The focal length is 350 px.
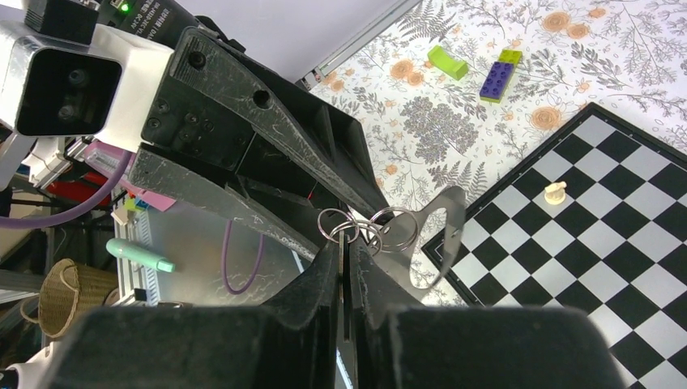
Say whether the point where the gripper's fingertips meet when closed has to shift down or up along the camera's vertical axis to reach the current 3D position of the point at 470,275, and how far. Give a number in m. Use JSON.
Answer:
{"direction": "down", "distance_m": 0.087}

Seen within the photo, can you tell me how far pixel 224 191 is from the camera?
173 millimetres

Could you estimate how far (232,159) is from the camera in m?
0.193

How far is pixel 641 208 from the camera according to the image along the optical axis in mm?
415

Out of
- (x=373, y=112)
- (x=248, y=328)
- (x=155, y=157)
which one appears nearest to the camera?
(x=248, y=328)

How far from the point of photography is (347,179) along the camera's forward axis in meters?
0.159

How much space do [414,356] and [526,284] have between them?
47.6 centimetres

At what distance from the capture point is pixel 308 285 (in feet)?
0.296

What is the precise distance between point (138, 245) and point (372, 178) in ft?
2.685

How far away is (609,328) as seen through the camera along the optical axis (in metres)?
0.390

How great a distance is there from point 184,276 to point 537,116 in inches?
28.83

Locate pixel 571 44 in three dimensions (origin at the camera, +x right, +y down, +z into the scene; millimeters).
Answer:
(353, -242, 545)

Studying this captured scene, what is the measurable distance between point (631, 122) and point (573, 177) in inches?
4.54

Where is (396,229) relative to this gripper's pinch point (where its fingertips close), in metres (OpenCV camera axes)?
(0.023, -0.004, 0.008)

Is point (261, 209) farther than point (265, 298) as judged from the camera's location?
No

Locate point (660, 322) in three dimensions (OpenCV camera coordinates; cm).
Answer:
(33.8, 13.3, 37.4)

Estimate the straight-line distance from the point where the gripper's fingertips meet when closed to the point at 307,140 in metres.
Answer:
0.049

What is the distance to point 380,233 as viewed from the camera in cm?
15.5

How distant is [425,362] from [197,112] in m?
0.176

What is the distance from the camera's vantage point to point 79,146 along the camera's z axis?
115.7 centimetres

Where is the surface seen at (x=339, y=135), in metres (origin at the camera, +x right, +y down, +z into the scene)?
(-0.004, -0.036, 0.202)

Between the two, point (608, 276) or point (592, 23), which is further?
point (592, 23)

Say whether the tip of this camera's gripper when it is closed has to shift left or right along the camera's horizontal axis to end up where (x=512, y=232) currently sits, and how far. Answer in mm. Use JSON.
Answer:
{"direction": "right", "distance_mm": 224}

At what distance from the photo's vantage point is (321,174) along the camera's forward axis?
0.157 meters

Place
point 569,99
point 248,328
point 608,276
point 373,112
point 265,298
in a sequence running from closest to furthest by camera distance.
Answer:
point 248,328
point 608,276
point 569,99
point 265,298
point 373,112

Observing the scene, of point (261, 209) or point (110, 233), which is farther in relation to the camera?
point (110, 233)

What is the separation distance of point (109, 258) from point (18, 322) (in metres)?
0.620
